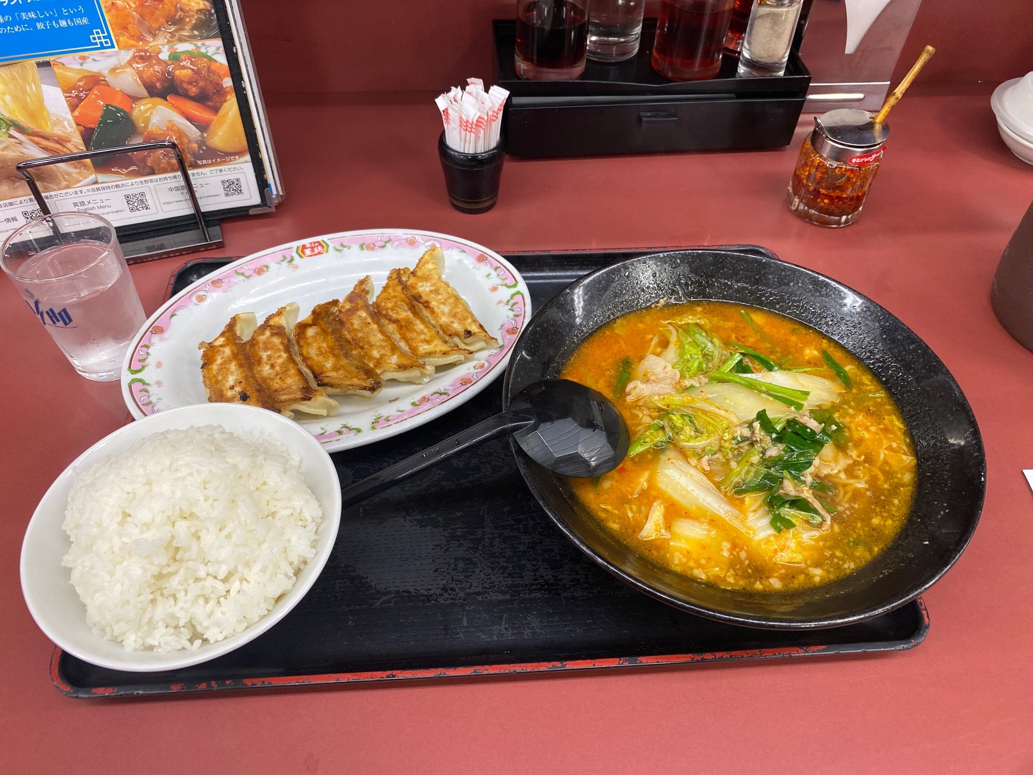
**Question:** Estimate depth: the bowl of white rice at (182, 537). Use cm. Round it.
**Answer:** 35 cm

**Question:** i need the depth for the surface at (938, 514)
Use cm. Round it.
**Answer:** 38 cm

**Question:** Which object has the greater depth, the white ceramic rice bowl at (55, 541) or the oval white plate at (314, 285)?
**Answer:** the oval white plate

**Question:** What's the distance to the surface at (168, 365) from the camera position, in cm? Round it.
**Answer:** 46 cm

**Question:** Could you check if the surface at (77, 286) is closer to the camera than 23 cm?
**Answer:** no

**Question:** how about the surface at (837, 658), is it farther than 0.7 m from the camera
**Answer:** no

